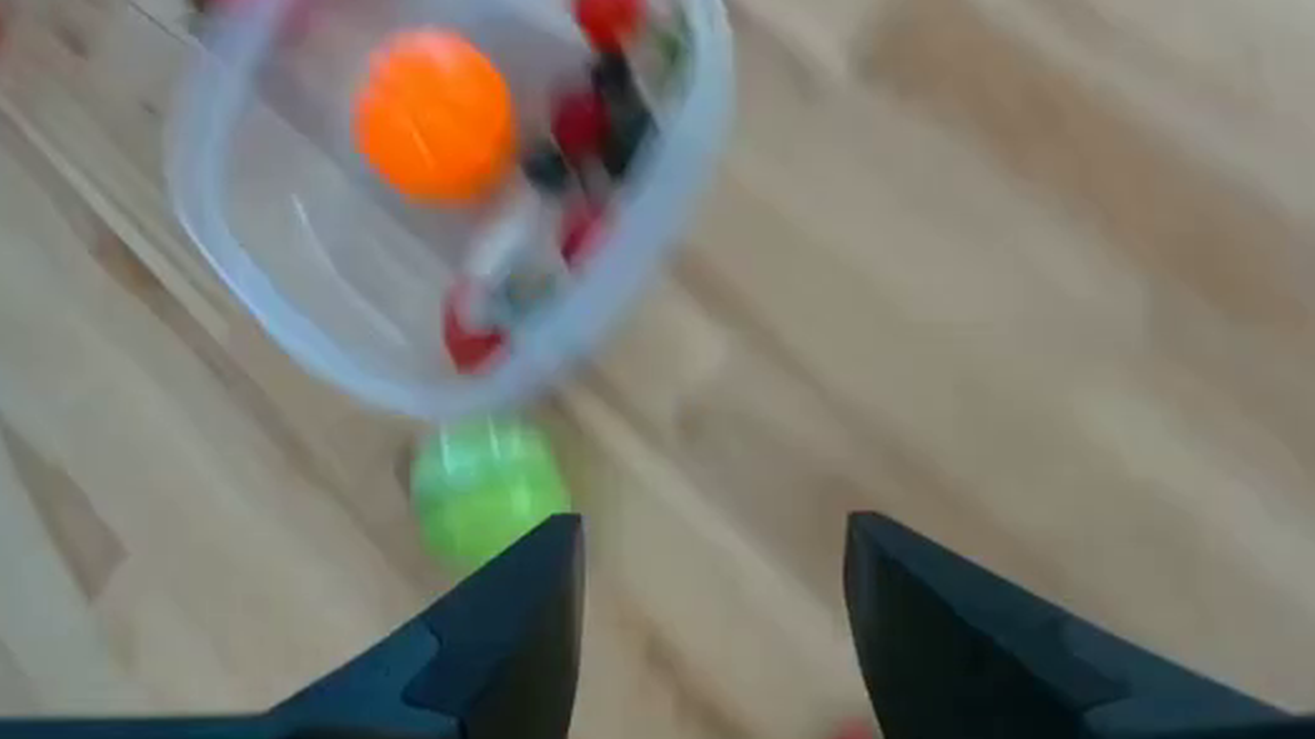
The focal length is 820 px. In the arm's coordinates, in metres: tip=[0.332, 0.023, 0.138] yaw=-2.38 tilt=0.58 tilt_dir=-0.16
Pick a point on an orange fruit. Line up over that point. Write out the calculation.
Orange fruit: at (433, 104)
Going straight down, the gripper lands at: (862, 513)
Gap right in the image ≈ -0.123 m
Gap up in the image ≈ 0.128 m
Image right, in the arm's axes = (cos(yaw), sin(yaw)) = (cos(-2.38), sin(-2.38)) = (-0.724, -0.690)
Image up, in the arm's axes = (-sin(yaw), cos(yaw)) = (0.690, -0.724)
Move = gap right × image right + gap up × image up = -0.123 × (-0.724, -0.690) + 0.128 × (0.690, -0.724) = (0.177, -0.008) m
Goal = tip + move = (0.332, 0.023) + (0.177, -0.008) = (0.509, 0.015) m
Length of the move = √(0.177² + (-0.008)²) = 0.177 m
Lined up already (within 0.02 m)? 0.177 ≥ 0.02, so no
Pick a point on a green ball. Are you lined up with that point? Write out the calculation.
Green ball: at (489, 481)
Going straight down, the gripper lands at: (862, 513)
Gap right in the image ≈ -0.100 m
Gap up in the image ≈ 0.010 m
Image right, in the arm's axes = (cos(yaw), sin(yaw)) = (cos(-2.38), sin(-2.38)) = (-0.724, -0.690)
Image up, in the arm's axes = (-sin(yaw), cos(yaw)) = (0.690, -0.724)
Move = gap right × image right + gap up × image up = -0.100 × (-0.724, -0.690) + 0.010 × (0.690, -0.724) = (0.079, 0.062) m
Goal = tip + move = (0.332, 0.023) + (0.079, 0.062) = (0.411, 0.085) m
Length of the move = √(0.079² + 0.062²) = 0.100 m
Lined up (within 0.02 m)? 0.100 ≥ 0.02, so no
